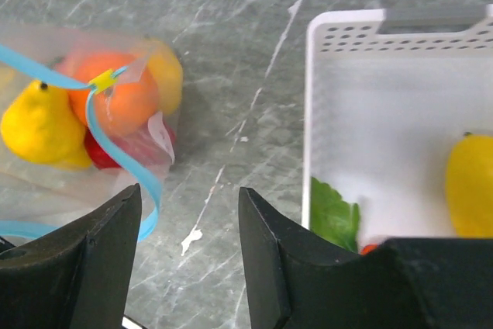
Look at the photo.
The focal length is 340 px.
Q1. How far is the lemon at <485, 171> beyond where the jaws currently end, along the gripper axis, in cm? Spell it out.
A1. ten centimetres

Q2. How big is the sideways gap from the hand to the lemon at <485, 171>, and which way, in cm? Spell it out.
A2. right twenty-six centimetres

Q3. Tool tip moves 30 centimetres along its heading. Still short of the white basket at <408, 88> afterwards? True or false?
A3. false

